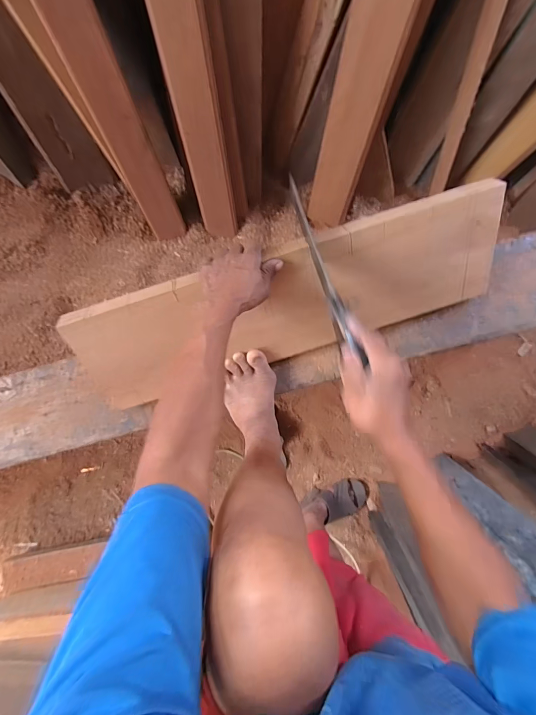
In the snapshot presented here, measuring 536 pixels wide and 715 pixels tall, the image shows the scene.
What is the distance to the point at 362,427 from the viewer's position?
1.301 ft

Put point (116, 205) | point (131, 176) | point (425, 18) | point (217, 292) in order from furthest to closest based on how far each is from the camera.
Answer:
point (116, 205), point (131, 176), point (425, 18), point (217, 292)

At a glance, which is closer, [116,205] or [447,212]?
[447,212]

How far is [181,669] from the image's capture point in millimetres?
213

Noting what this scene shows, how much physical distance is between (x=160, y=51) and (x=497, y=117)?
76.2 centimetres

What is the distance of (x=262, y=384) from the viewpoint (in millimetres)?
636

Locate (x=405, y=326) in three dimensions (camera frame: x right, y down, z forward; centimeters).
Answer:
(26.7, -6.1, 67.9)

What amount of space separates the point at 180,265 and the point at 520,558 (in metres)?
1.075

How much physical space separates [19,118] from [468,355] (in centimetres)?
140.7

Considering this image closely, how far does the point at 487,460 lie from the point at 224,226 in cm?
113.9

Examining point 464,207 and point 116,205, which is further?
point 116,205

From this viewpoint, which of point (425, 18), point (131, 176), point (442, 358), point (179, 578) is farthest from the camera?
point (442, 358)

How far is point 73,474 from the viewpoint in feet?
4.244

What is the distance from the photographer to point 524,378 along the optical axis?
1220 millimetres

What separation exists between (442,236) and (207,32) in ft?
1.692

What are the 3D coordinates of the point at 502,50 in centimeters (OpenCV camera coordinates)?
(45.6, -59.7, 68.2)

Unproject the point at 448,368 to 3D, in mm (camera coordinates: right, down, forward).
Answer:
(641, 40, 1247)

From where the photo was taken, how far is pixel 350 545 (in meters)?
1.211

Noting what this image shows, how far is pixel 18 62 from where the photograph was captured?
2.062 ft

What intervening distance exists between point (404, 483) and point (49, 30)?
830 millimetres

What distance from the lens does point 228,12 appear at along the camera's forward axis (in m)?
0.608

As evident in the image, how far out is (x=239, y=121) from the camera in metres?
0.749

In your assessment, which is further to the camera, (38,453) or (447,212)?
(38,453)
